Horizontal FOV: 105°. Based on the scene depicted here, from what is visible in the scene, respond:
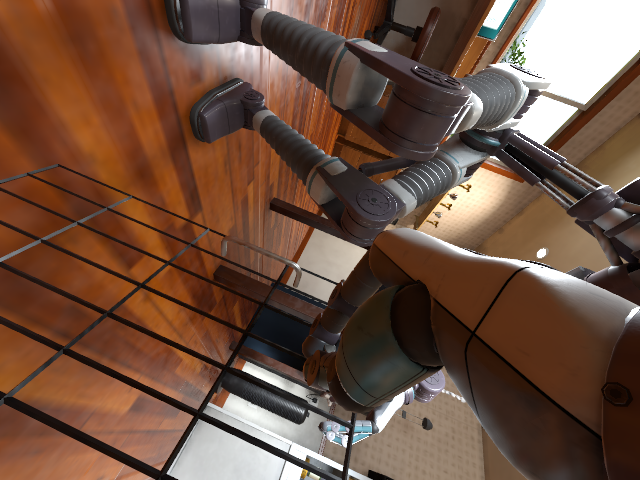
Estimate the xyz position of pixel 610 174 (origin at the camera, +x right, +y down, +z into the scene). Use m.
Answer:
(2.572, -0.580, 2.173)

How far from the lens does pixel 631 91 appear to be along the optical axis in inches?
81.51

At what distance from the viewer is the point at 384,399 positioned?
108mm

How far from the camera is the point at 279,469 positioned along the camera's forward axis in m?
1.61

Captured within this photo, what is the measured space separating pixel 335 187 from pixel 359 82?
0.591 feet

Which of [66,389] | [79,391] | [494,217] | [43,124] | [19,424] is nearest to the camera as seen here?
[43,124]

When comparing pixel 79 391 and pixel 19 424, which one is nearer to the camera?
pixel 19 424

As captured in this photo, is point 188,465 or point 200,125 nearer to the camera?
point 200,125

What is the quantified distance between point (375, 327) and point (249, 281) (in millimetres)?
986

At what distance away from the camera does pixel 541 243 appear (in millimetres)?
2594

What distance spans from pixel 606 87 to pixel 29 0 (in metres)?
3.53

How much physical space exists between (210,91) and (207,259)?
564 millimetres

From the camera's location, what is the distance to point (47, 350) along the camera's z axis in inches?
17.85

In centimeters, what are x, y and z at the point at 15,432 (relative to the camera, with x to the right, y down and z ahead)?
(-56.8, 35.9, 45.8)

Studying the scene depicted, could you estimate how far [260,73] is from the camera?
758 mm

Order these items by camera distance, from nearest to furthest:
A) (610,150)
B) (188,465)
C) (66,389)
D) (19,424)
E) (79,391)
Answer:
(19,424)
(66,389)
(79,391)
(188,465)
(610,150)

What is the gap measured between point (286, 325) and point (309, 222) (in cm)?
120.6

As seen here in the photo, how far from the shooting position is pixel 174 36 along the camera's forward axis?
44.6cm

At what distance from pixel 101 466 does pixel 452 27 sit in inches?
136.86

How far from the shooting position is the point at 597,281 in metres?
0.52

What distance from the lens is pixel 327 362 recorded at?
0.14 meters

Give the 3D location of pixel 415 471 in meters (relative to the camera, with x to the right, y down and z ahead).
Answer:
(0.815, 1.976, 2.095)

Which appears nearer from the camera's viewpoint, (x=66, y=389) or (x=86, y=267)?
(x=86, y=267)
